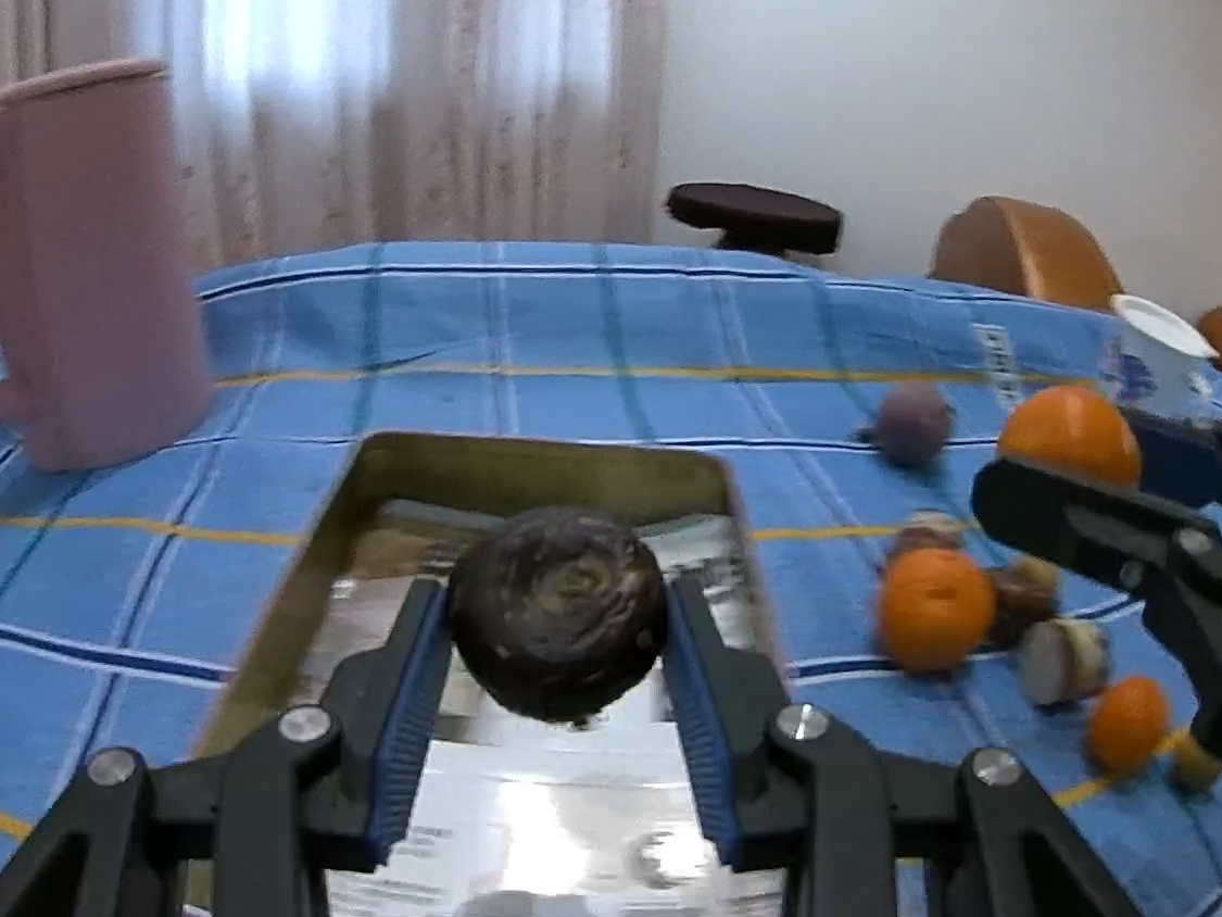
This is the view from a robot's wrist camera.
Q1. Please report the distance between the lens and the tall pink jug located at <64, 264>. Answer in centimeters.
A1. Approximately 25.8 cm.

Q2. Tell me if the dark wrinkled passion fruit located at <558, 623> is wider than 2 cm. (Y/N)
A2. Y

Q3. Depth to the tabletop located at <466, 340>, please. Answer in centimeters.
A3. The depth is 41.7 cm.

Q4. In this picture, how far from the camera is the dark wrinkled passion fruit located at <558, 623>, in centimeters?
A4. Depth: 10.6 cm.

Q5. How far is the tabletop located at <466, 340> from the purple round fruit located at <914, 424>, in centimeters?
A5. Just about 27.3 cm.

